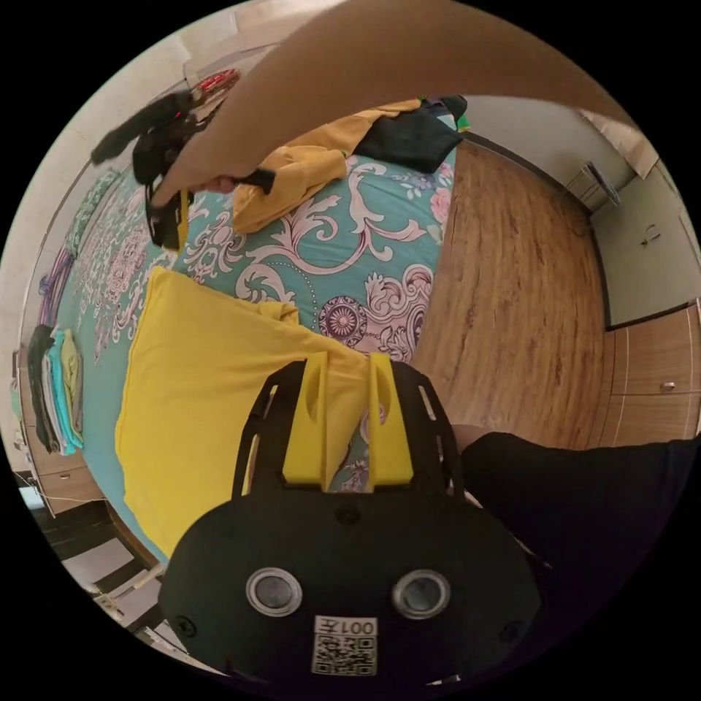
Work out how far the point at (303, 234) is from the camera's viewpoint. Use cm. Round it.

20cm.

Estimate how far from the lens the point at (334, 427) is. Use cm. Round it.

16cm.

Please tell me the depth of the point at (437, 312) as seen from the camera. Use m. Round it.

0.76m.

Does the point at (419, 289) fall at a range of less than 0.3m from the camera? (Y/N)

Y.

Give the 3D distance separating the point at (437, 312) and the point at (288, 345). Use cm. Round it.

72cm.

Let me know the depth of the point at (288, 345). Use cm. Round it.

17cm.

